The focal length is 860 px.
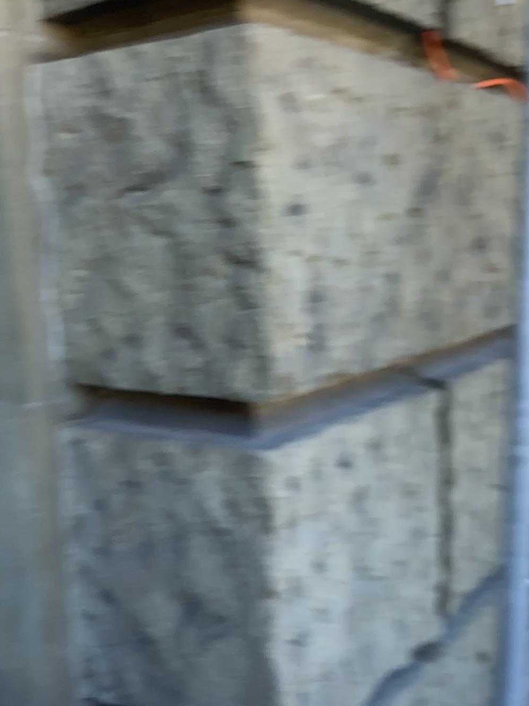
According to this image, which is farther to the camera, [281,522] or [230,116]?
[281,522]

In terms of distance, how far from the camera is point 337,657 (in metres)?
1.23

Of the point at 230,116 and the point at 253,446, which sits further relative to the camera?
the point at 253,446

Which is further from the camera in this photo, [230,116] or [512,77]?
[512,77]

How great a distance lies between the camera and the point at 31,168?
1.22 m

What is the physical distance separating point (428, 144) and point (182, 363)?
0.57 m

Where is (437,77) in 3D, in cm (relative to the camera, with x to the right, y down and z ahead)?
(28, -45, 144)

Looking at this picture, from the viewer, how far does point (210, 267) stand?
1.08 metres

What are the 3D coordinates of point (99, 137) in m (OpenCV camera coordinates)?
(-0.22, -0.29, 1.16)

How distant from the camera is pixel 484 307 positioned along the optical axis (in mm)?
1700

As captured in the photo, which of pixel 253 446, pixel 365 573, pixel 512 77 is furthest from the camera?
pixel 512 77

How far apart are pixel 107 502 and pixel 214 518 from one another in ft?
0.68

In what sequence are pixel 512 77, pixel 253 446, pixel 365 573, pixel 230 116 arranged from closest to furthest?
pixel 230 116 < pixel 253 446 < pixel 365 573 < pixel 512 77

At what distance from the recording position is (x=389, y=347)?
131 centimetres

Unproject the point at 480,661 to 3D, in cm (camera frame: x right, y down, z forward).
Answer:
(45, 65, 178)

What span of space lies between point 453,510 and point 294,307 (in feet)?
2.19

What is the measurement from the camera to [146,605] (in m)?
1.24

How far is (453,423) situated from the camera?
153 cm

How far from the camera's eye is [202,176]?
41.9 inches

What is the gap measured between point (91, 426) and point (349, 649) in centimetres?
51

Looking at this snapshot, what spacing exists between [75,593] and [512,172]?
3.75 ft

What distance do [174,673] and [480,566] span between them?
75cm

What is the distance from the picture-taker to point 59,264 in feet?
4.04
